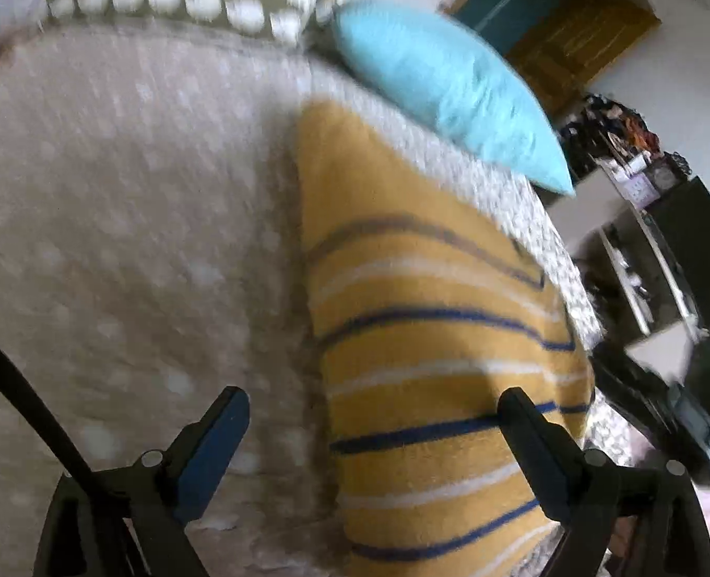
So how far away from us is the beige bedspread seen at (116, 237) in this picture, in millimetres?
137 mm
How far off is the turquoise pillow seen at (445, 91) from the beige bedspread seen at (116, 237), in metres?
0.360 m
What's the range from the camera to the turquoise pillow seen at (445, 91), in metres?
0.318 m
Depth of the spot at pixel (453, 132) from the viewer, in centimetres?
37.7 cm
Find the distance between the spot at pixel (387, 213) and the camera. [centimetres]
14.6 cm
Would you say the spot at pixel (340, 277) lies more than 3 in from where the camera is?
yes
